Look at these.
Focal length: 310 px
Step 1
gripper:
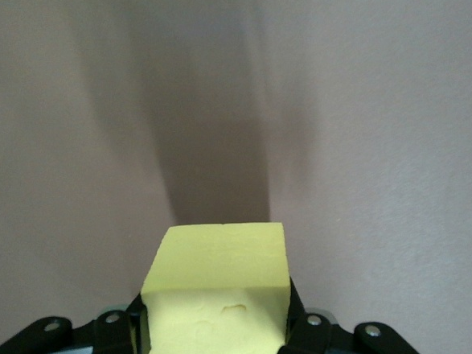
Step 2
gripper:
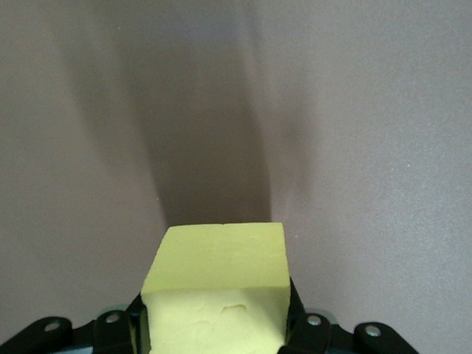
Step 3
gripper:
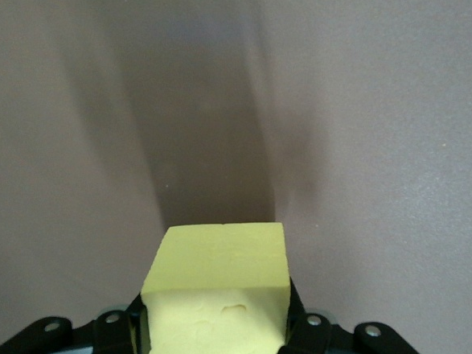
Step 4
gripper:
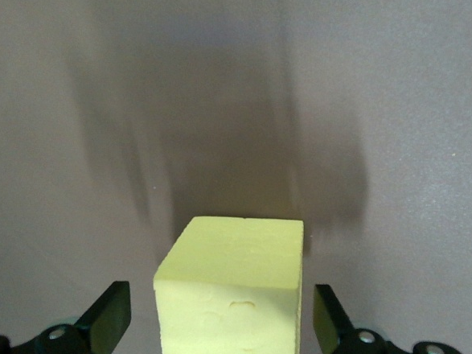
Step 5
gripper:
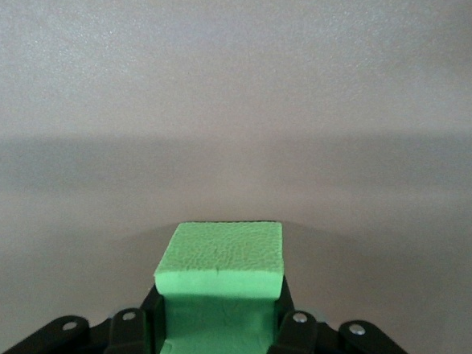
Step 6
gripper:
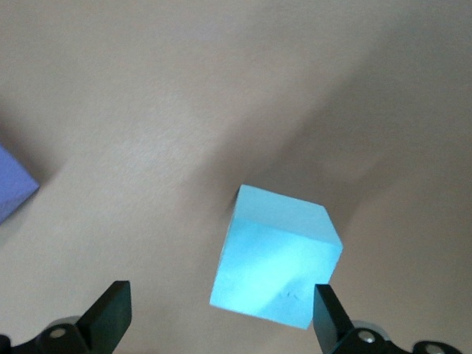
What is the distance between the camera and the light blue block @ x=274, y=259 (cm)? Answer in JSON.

{"value_cm": 16.9}

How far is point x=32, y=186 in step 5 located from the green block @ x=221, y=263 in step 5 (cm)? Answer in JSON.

{"value_cm": 12.9}

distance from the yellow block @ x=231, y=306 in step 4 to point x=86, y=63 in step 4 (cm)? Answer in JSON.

{"value_cm": 15.1}

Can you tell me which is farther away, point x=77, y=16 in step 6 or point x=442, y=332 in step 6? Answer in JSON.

{"value": "point x=442, y=332 in step 6"}

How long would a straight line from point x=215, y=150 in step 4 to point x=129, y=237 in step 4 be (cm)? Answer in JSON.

{"value_cm": 9.1}

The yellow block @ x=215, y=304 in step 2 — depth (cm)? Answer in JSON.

{"value_cm": 11.6}

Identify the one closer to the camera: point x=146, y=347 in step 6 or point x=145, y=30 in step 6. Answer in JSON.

{"value": "point x=145, y=30 in step 6"}

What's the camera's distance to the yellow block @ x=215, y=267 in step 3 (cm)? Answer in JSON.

{"value_cm": 12.9}

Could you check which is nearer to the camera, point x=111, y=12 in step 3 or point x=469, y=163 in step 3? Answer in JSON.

{"value": "point x=469, y=163 in step 3"}

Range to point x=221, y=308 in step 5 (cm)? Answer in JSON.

{"value_cm": 13.0}

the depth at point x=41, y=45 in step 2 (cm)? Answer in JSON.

{"value_cm": 19.9}

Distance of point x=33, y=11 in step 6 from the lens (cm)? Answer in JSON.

{"value_cm": 19.9}

